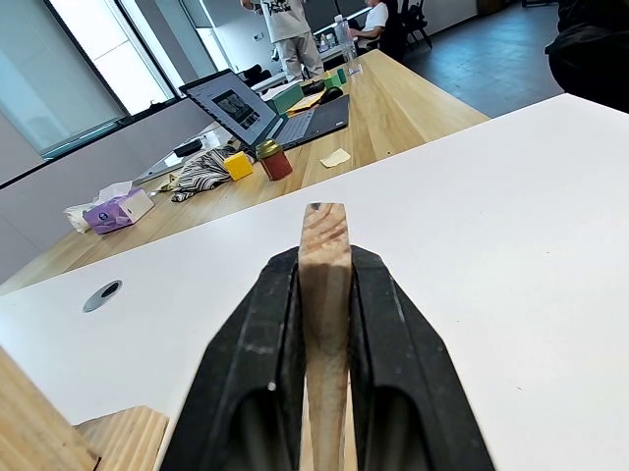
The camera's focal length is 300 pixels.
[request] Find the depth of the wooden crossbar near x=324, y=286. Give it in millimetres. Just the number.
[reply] 75
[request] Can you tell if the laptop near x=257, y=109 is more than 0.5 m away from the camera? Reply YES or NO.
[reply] YES
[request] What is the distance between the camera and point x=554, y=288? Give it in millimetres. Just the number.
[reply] 192
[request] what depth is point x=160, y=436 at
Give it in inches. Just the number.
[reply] 8.3
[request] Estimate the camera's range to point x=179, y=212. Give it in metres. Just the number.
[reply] 0.666
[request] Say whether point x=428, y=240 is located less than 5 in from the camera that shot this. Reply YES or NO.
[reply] NO
